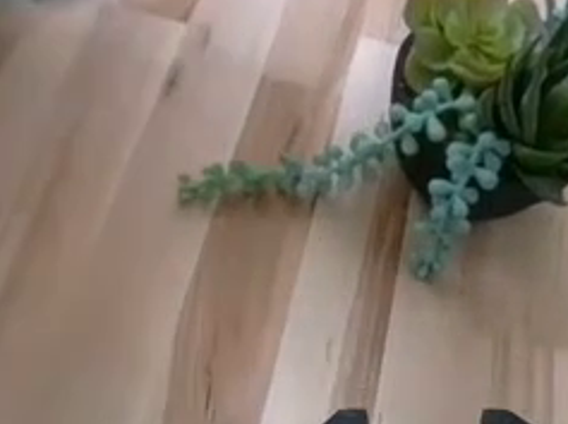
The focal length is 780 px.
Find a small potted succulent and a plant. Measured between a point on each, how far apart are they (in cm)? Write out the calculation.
Small potted succulent: at (518, 111), depth ~ 31.3 cm
Plant: at (470, 27), depth ~ 33.8 cm
Difference across the image ~ 4.6 cm
Depth difference = 33.8 - 31.3 = 2.5 cm
Total distance = sqrt(difference across the image**2 + depth difference**2) = sqrt(4.6**2 + 2.5**2) = 5.2 cm
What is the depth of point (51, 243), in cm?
32.6
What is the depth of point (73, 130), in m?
0.356
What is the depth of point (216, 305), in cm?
32.9
